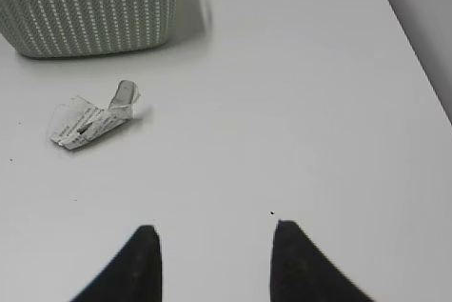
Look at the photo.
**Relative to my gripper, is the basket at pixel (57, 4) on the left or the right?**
left

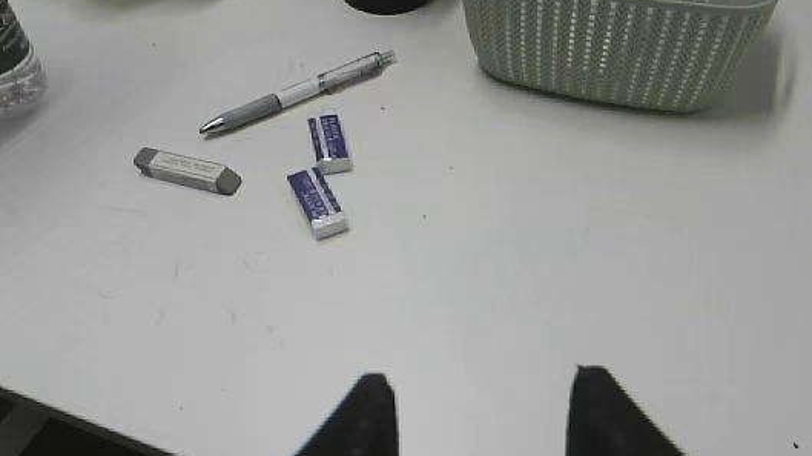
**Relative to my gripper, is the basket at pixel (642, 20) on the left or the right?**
right

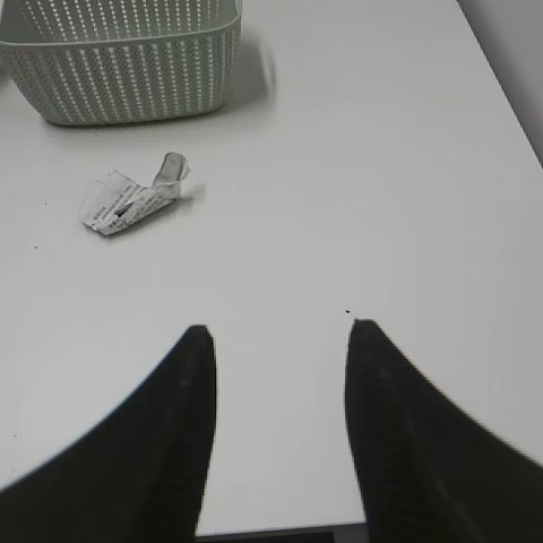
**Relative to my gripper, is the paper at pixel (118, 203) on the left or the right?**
left

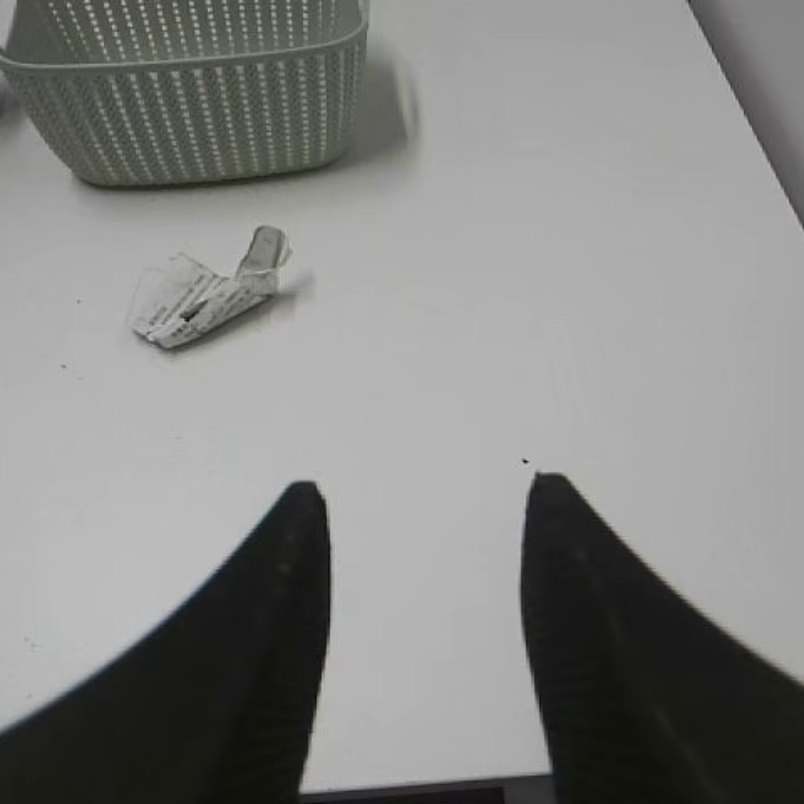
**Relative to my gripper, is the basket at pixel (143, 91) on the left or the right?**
left

